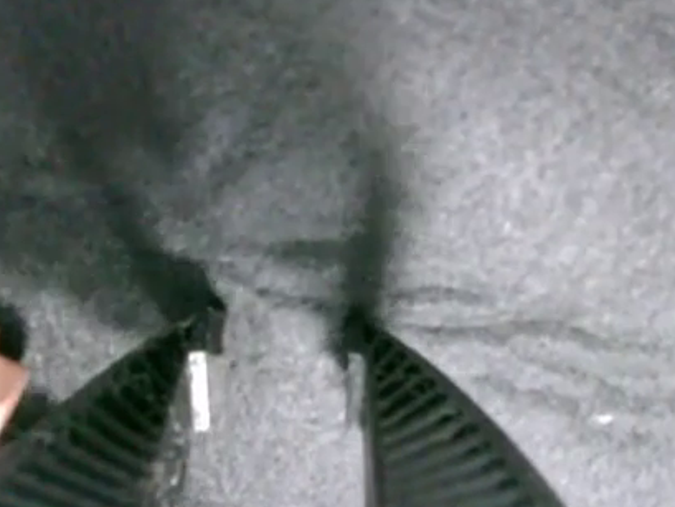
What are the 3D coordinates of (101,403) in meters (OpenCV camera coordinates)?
(-0.033, 0.021, 0.102)

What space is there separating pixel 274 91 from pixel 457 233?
0.125ft

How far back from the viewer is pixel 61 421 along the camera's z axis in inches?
3.88

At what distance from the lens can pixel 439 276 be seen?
12.7 centimetres

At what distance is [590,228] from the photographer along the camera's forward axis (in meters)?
0.126

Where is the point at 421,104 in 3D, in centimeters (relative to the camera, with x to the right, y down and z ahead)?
(1.2, -2.2, 11.2)

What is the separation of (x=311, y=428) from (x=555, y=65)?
75 mm

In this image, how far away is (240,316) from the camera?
4.96 inches

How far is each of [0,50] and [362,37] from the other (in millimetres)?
51

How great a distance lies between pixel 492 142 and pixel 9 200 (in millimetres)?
74

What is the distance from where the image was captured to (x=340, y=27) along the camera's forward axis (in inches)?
4.11

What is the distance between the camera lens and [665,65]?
11.3cm

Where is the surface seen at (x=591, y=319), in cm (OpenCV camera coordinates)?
(4.3, 1.1, 13.4)

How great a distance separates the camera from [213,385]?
4.73 inches

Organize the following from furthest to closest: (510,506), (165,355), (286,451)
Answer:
(286,451)
(165,355)
(510,506)

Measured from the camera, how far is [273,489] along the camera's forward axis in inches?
5.68

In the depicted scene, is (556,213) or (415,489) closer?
(415,489)

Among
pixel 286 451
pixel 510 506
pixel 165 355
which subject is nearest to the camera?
pixel 510 506

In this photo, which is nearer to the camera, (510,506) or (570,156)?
(510,506)

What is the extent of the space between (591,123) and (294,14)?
0.048 meters

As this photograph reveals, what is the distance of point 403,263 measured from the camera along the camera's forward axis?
0.125 m

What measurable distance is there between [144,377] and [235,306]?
0.022m
